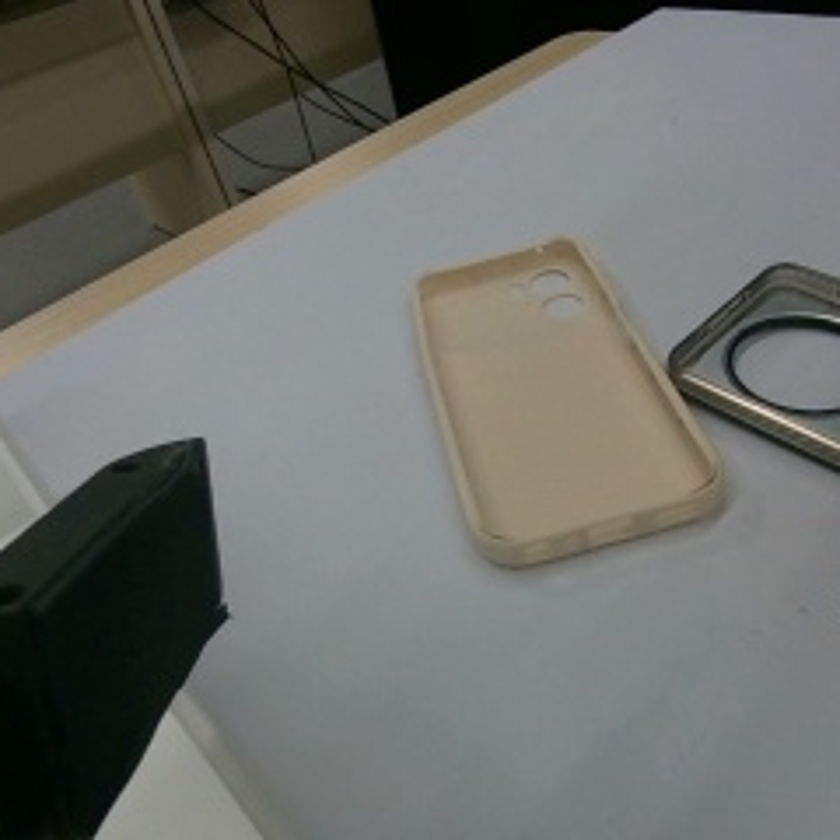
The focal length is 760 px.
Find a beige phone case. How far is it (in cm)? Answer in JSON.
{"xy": [582, 460], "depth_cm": 26.0}
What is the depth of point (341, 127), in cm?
194.0
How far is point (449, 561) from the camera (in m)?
0.238
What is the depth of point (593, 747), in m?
0.187
